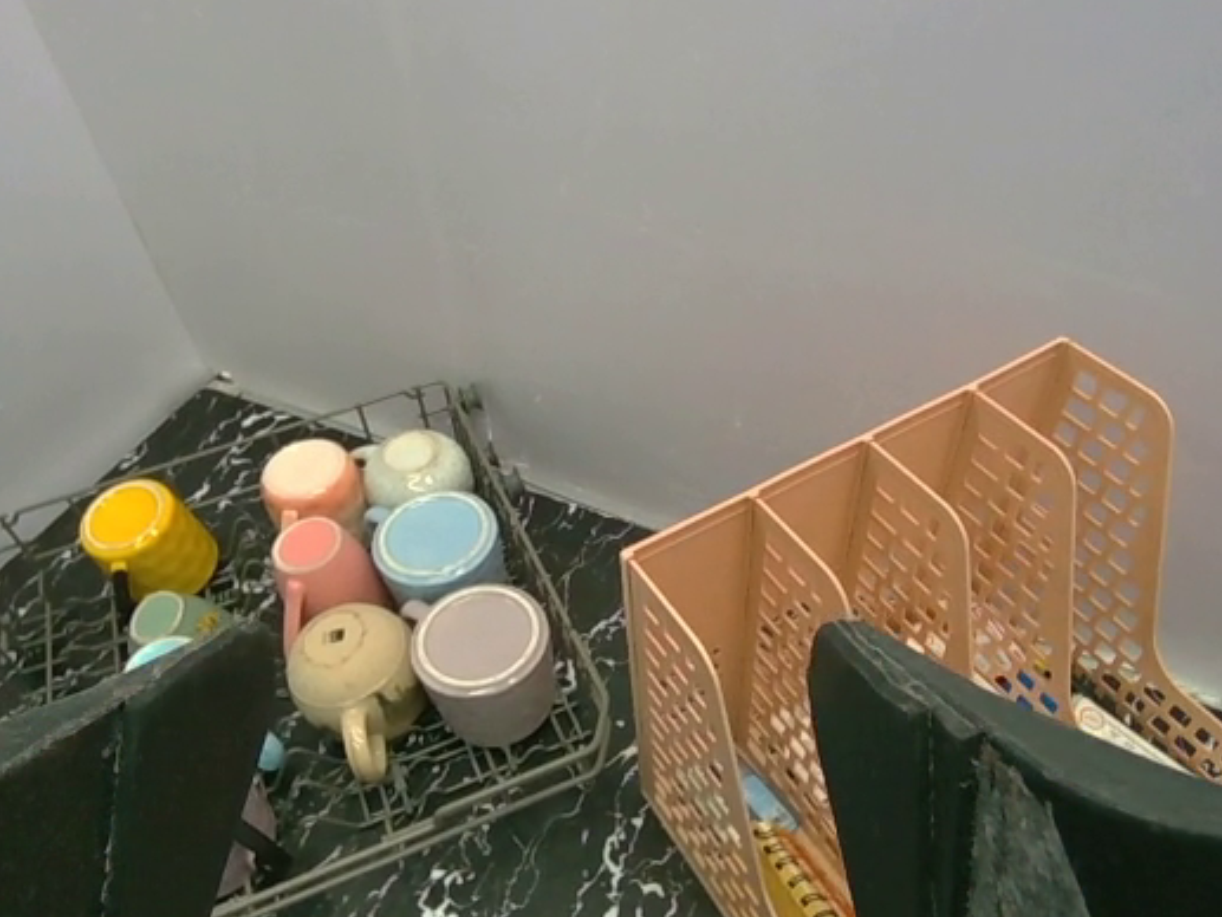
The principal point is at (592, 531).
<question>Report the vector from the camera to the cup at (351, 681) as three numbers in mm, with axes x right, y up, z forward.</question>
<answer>(-173, -108, 666)</answer>
